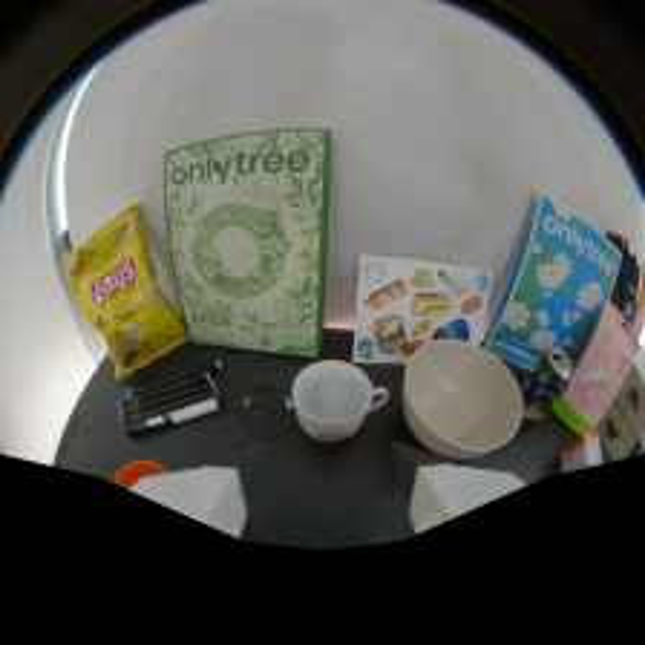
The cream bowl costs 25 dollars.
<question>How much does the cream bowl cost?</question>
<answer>25 dollars</answer>
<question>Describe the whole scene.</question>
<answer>A dark table against a pale wall holds a yellow Lay's bag, a green onlytree package and a blue one, and a sheet of colorful pictures. In front of them are some pens, a white cup and a cream bowl, with more items crowded at the right. Two white gripper fingers show at the bottom of the view.</answer>
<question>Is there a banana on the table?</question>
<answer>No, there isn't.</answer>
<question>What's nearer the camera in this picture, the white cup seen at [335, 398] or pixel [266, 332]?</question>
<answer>white cup seen at [335, 398]</answer>
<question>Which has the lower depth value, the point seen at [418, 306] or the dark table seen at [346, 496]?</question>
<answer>dark table</answer>
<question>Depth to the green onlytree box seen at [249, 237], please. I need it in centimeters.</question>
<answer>26</answer>
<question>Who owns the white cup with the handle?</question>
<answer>The photo can't tell me that.</answer>
